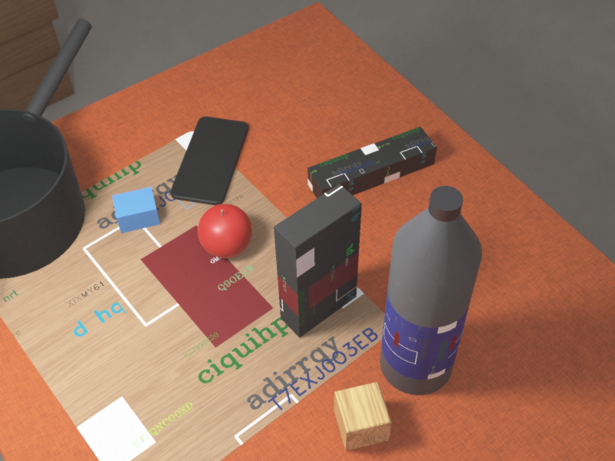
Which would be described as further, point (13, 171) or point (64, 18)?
point (64, 18)

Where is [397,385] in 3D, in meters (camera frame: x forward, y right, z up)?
(0.981, 0.106, -0.182)

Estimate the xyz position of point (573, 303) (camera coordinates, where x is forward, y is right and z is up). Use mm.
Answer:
(1058, 336, -93)

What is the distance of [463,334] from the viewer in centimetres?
103.3

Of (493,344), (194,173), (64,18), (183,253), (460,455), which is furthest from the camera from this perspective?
(64,18)

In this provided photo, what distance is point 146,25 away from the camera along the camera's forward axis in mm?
2572

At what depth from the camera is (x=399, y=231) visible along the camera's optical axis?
2.725 ft

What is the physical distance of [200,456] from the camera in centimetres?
94.2

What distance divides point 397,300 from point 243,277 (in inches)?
11.51

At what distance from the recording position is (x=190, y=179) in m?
1.18

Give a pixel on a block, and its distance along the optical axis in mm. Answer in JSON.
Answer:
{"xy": [362, 416], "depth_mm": 915}

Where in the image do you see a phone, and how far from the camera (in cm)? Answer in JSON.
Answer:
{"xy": [210, 160], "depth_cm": 120.2}

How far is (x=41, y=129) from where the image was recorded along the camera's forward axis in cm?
113.0

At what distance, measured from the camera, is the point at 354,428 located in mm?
906

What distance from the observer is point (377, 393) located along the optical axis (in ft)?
3.05

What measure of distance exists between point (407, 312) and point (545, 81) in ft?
5.65

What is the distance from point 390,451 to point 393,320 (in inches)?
6.37

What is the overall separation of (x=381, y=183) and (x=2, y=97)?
1.43 metres

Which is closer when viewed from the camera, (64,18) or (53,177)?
(53,177)
